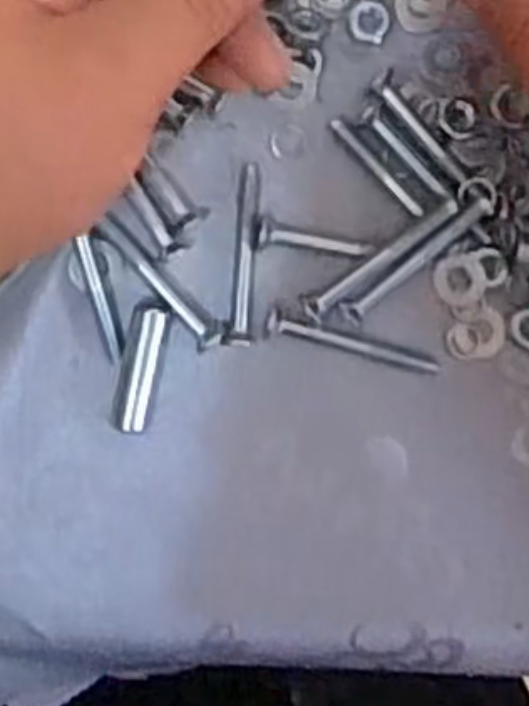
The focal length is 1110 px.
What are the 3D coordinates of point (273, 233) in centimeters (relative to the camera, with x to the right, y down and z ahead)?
(0.3, -3.7, 34.5)

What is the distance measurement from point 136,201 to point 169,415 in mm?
68

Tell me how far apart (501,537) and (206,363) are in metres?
0.109

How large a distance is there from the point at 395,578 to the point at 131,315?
0.388 feet

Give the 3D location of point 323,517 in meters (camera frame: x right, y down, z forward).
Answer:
(0.019, 0.052, 0.357)

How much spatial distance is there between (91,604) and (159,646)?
1.01 inches

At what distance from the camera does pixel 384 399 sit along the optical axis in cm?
35.1

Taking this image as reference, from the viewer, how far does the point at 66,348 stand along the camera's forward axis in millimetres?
344

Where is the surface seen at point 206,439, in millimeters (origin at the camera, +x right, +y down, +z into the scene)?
(-18, 27, 351)

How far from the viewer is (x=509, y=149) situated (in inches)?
13.58

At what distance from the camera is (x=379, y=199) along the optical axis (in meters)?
0.347

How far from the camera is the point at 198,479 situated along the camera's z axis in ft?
1.157

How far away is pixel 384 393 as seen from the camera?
350mm

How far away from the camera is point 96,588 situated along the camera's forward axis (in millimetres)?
353

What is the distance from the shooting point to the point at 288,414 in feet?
1.152

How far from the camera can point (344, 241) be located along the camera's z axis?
349mm

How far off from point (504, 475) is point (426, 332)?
0.173 ft

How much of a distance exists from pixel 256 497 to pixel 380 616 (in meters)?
0.055
